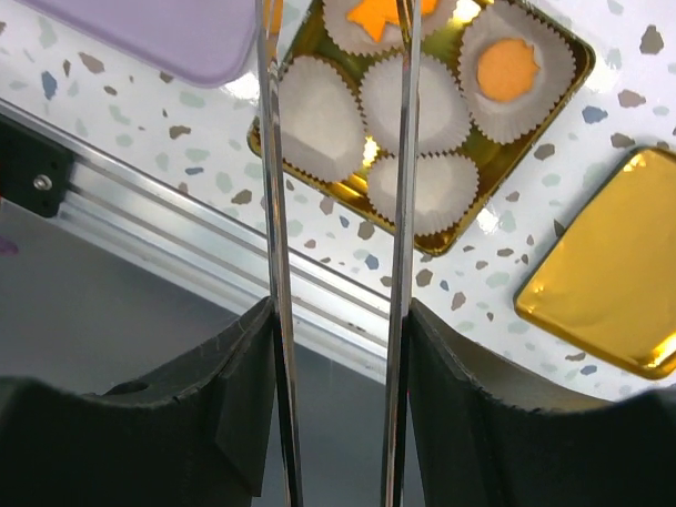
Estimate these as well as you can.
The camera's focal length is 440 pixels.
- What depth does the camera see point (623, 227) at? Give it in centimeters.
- 35.7cm
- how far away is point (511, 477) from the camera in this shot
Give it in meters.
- 0.058m
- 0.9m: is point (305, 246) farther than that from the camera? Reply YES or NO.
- NO
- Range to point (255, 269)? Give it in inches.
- 16.1in
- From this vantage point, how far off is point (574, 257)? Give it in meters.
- 0.371m
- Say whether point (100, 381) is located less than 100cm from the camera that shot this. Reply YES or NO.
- YES
